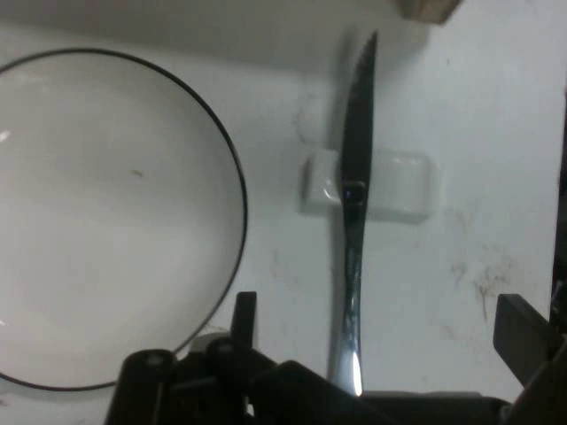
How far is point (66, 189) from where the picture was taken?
30.1 centimetres

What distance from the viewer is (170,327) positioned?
0.288 m

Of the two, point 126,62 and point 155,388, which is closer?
point 155,388

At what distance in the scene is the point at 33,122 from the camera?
0.987ft

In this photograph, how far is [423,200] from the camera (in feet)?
0.950

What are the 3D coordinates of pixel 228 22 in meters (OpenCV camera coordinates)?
(-0.033, -0.111, 0.314)

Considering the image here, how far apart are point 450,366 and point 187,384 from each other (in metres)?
0.216

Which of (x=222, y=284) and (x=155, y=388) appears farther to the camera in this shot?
(x=222, y=284)

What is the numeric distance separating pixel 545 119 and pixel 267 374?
265 mm

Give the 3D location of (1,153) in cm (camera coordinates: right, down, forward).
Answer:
(-15.7, -3.3, 30.2)

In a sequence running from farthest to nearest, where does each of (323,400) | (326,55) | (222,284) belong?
(326,55)
(222,284)
(323,400)

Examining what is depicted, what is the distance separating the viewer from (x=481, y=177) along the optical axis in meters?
0.306

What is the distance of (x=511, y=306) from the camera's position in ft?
0.518

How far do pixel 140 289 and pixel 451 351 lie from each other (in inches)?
6.87

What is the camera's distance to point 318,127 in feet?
1.012

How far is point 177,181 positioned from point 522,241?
0.644ft

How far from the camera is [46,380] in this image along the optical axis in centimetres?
27.7

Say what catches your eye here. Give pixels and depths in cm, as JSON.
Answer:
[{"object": "plate", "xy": [97, 221], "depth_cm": 29.9}, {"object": "knife", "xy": [352, 230], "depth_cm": 29.2}]
